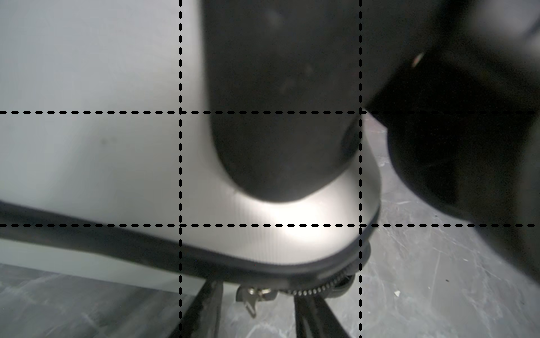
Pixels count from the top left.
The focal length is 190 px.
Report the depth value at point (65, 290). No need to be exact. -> Approximately 152 mm.
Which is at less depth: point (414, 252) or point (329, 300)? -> Point (329, 300).
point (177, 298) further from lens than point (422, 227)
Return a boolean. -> False
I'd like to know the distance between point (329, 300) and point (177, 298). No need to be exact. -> Approximately 129 mm.
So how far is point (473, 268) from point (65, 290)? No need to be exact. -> Approximately 385 mm.
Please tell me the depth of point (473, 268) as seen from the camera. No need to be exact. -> Approximately 198 mm.
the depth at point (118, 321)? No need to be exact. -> Approximately 141 mm.
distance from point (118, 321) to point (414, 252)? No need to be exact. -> Approximately 282 mm.
